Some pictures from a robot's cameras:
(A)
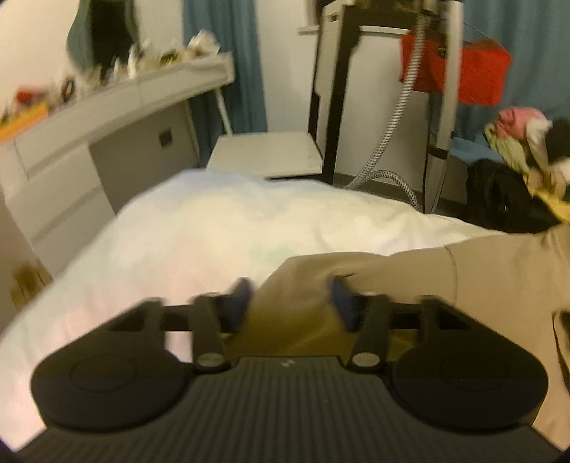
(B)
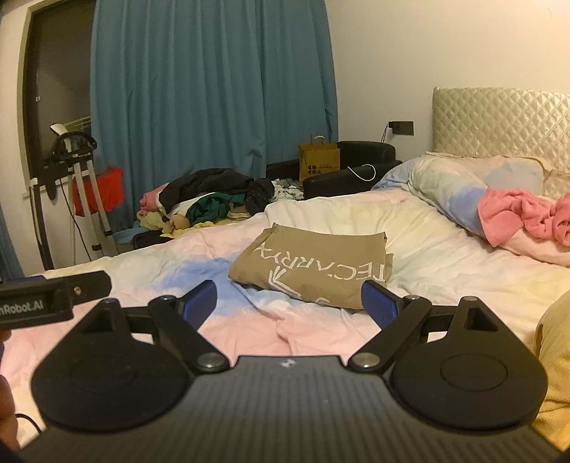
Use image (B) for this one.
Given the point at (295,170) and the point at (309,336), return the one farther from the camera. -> The point at (295,170) is the more distant one.
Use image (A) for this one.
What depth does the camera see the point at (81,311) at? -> It's 17.3 cm away.
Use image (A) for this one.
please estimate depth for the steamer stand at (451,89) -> 49.3 cm, roughly.
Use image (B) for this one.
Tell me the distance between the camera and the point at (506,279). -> The point at (506,279) sits about 39.0 cm away.
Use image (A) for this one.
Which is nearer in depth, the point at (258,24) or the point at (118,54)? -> The point at (118,54) sits closer.
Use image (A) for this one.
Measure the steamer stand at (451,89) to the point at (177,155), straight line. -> They're about 133.5 cm apart.
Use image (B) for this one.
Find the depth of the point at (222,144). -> Depth: 159.4 cm.
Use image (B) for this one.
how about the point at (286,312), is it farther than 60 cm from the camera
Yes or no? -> No.
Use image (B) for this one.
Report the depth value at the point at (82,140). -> Its depth is about 106.2 cm.
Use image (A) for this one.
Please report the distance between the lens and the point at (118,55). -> Depth: 88.9 cm.
